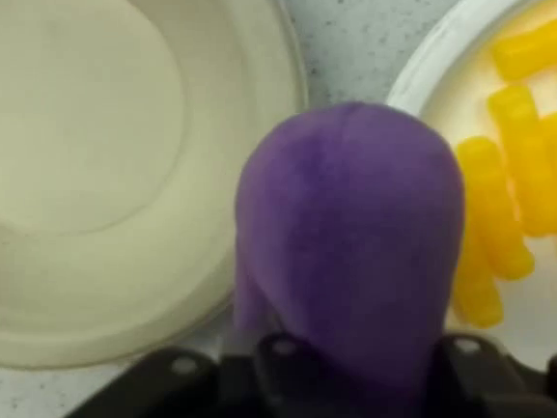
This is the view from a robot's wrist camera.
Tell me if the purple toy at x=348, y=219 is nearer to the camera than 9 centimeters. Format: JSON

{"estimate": false}

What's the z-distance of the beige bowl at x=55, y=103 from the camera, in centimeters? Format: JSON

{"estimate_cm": 23.2}

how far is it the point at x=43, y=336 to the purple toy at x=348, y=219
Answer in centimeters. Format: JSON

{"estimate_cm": 13.5}

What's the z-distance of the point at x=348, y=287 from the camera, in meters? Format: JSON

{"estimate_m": 0.125}

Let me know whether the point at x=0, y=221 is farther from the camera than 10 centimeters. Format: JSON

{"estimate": true}

